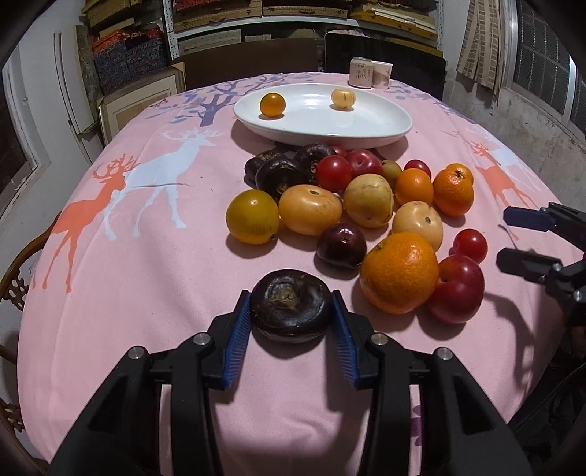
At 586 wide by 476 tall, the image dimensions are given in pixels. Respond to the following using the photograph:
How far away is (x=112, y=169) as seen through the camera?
0.24 metres

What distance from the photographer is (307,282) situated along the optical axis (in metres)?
0.12

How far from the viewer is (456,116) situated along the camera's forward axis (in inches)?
15.25

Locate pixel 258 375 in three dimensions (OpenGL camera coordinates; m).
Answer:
(-0.017, -0.070, -0.102)

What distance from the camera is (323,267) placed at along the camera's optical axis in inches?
5.80

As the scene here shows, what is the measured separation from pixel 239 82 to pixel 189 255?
24.58 inches

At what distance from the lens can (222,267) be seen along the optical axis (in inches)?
5.82

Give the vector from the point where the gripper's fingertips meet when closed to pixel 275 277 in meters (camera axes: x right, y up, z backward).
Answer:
(-0.007, 0.016, 0.013)

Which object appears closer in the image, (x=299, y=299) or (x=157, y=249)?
(x=299, y=299)

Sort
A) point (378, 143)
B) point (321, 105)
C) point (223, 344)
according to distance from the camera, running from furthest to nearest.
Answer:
point (321, 105) > point (378, 143) > point (223, 344)

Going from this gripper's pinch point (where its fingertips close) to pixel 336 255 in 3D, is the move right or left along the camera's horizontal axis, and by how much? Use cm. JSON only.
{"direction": "right", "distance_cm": 2.8}

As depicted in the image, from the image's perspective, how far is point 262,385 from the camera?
0.10 m

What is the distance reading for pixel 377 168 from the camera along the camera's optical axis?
0.17 metres

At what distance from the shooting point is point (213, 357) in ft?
0.23

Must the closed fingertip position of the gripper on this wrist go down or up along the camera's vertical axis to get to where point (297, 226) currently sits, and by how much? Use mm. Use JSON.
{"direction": "up", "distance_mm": 45}

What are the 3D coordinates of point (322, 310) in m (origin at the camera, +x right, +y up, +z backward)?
(0.016, -0.033, -0.105)

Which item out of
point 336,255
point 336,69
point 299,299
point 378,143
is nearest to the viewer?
point 299,299

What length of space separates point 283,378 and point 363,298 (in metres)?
0.07

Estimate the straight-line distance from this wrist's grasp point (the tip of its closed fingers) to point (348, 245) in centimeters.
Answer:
4.8

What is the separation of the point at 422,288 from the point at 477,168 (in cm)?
26.4

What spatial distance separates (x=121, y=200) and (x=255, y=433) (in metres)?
0.26

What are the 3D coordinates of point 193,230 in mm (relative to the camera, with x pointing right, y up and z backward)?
(-77, 9, -168)

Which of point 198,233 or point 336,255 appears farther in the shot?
point 198,233

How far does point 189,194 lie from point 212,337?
6.15 inches

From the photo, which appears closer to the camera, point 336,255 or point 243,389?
point 243,389

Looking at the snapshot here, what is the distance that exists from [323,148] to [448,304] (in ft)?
0.52

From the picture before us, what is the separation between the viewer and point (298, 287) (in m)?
0.11
